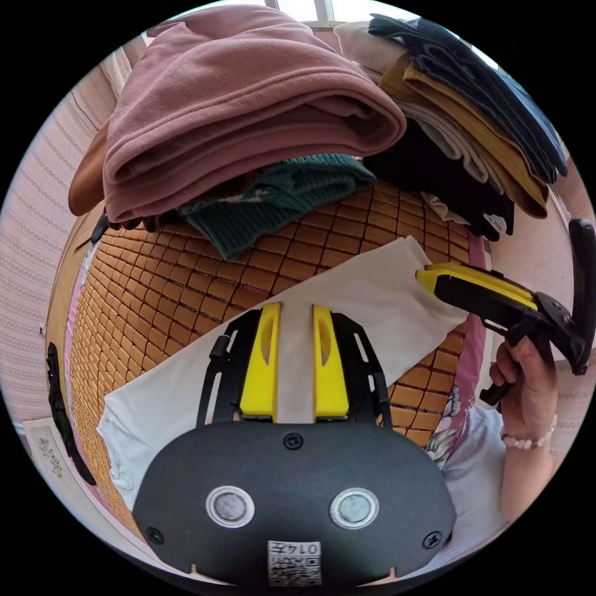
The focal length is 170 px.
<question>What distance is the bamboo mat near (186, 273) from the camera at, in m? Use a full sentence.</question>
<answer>Measured from the camera, the bamboo mat near (186, 273) is 0.171 meters away.</answer>
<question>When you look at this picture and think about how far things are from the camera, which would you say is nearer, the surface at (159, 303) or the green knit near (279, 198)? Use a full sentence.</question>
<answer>When the surface at (159, 303) and the green knit near (279, 198) are compared by distance to the camera, the closer is the green knit near (279, 198).</answer>
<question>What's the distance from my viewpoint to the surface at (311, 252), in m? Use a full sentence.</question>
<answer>Relative to the camera, the surface at (311, 252) sits at a depth of 0.156 meters.</answer>
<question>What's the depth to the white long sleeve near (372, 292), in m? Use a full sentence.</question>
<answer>The distance from the camera to the white long sleeve near (372, 292) comes out to 0.141 meters.</answer>
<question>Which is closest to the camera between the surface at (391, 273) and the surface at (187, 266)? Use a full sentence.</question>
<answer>The surface at (391, 273) and the surface at (187, 266) differ in depth, and the closer of them is the surface at (391, 273).</answer>
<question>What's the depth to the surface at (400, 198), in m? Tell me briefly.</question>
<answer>The surface at (400, 198) sits 0.160 meters from the camera.</answer>
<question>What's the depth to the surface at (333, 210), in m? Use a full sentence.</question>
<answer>The distance from the camera to the surface at (333, 210) is 0.164 meters.</answer>
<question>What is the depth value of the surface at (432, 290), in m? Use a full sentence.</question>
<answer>The camera is separated from the surface at (432, 290) by 0.131 meters.</answer>
